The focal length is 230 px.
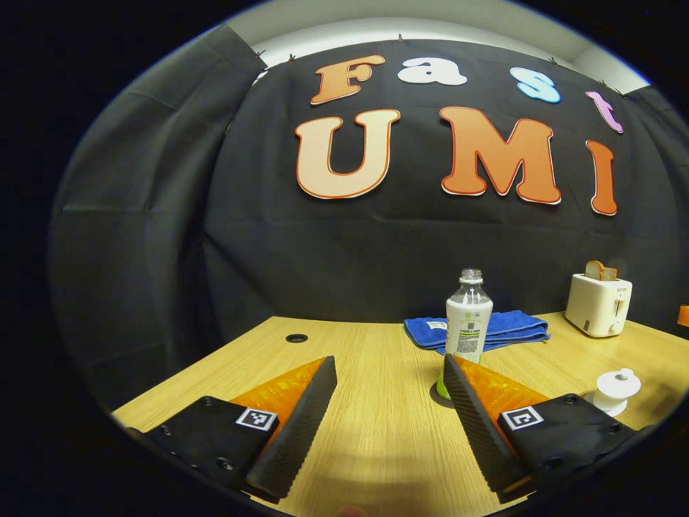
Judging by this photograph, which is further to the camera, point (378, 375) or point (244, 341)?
point (244, 341)

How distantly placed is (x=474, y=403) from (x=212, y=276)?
82.4cm

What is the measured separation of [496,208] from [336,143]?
0.492m

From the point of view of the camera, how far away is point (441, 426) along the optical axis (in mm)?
196

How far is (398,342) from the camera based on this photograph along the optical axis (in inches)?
19.13

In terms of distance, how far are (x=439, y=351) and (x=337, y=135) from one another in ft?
2.265

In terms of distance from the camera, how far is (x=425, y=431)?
0.195m

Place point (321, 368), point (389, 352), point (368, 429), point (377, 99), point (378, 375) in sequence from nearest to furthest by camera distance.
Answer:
point (321, 368) → point (368, 429) → point (378, 375) → point (389, 352) → point (377, 99)

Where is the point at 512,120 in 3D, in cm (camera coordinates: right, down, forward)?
(46.0, -47.5, 42.0)

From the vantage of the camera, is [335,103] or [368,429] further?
[335,103]

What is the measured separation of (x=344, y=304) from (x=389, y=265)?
6.85 inches

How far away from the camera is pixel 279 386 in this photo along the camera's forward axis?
105 millimetres

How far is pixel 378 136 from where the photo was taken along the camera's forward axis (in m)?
0.546

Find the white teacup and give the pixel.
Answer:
(615, 390)

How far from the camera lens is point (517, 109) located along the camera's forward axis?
0.398m

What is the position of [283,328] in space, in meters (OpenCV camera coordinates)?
(-0.176, 0.214, 0.593)

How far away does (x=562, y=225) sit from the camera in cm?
41.5

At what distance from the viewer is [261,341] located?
1.661 feet
